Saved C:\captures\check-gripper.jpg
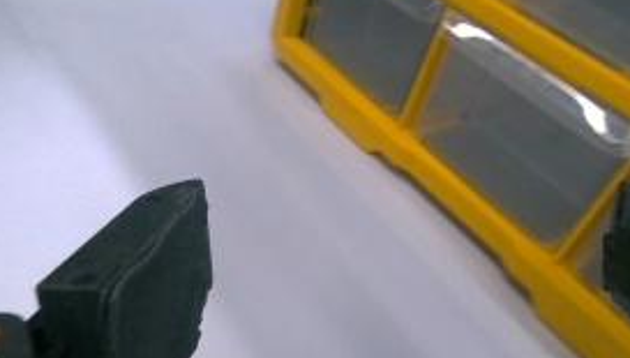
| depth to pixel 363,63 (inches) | 12.8 |
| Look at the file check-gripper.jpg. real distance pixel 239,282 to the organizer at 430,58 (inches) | 6.3 |
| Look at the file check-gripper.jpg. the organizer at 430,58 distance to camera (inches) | 11.0 |
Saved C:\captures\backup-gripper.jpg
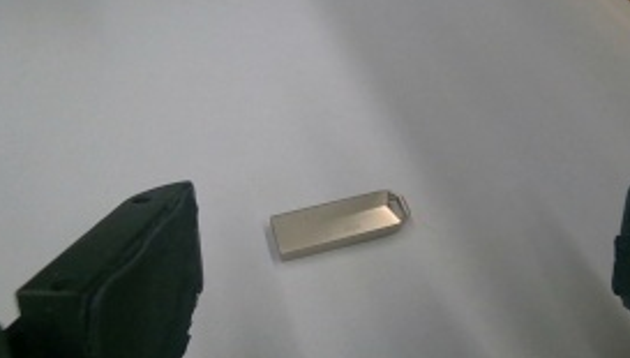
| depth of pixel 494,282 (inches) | 5.2 |
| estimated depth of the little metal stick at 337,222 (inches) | 5.6 |
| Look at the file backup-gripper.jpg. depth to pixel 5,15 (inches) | 7.5 |
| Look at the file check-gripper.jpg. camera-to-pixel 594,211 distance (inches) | 8.7 |
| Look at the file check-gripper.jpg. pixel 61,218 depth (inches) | 9.0 |
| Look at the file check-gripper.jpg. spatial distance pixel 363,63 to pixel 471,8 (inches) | 3.6 |
